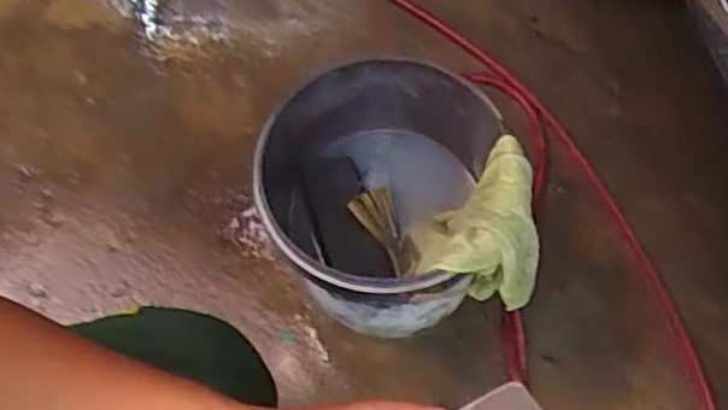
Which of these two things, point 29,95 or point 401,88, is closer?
point 401,88

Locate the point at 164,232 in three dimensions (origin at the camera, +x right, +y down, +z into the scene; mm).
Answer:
(-240, 33, 899)

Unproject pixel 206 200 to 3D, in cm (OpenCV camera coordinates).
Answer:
(-19.0, -0.5, 90.3)

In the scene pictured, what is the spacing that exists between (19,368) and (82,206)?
0.514 metres

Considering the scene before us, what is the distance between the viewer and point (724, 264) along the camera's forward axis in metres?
0.873

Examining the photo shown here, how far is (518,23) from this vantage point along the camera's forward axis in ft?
3.417

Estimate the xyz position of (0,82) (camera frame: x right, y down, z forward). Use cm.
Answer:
(-49.5, -16.7, 102.0)

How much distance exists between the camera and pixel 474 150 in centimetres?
75.0

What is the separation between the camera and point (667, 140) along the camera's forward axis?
0.964 metres

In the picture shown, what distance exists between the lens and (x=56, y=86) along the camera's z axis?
101.7 centimetres

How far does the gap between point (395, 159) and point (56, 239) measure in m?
0.431

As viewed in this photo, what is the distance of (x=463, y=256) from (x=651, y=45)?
1.696 ft

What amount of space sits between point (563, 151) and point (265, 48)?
487 mm

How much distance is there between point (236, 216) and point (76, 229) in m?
0.205

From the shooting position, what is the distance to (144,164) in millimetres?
948

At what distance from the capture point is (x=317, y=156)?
79.5 centimetres

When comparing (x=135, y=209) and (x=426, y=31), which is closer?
(x=135, y=209)

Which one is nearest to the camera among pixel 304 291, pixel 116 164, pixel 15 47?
pixel 304 291

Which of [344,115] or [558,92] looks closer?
[344,115]

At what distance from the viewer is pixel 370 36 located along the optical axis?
1.065 m

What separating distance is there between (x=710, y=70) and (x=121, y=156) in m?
0.747

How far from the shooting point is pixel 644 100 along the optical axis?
98.4 cm

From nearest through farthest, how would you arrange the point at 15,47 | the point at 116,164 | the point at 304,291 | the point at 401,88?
the point at 401,88, the point at 304,291, the point at 116,164, the point at 15,47
